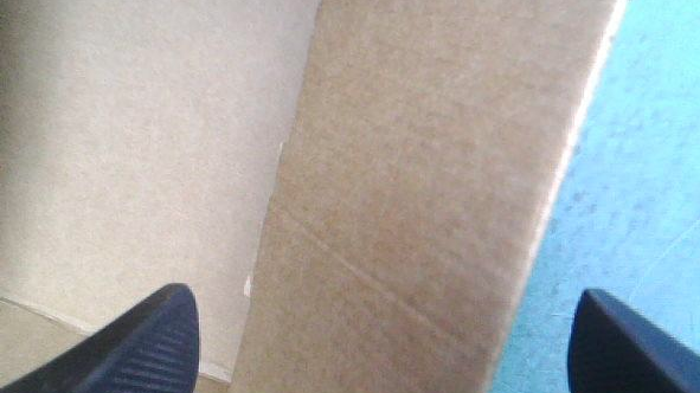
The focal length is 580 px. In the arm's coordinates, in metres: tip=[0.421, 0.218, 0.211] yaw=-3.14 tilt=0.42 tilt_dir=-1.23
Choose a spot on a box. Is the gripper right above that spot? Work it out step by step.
Box: pixel (120, 207)
Spot straight below the gripper: (424, 260)
Offset right in the picture ≈ -0.140 m
Offset up in the picture ≈ 0.019 m
Picture right, in the arm's axes = (cos(yaw), sin(yaw)) = (cos(-3.14), sin(-3.14)) = (-1.000, -0.002)
Picture up, in the arm's axes = (-sin(yaw), cos(yaw)) = (0.002, -1.000)
Move = offset right × picture right + offset up × picture up = -0.140 × (-1.000, -0.002) + 0.019 × (0.002, -1.000) = (0.140, -0.019) m
Target = tip + move = (0.421, 0.218) + (0.140, -0.019) = (0.561, 0.199) m
Length of the move = √(0.140² + (-0.019)²) = 0.141 m
Lined up (within 0.02 m)? 0.141 ≥ 0.02, so no
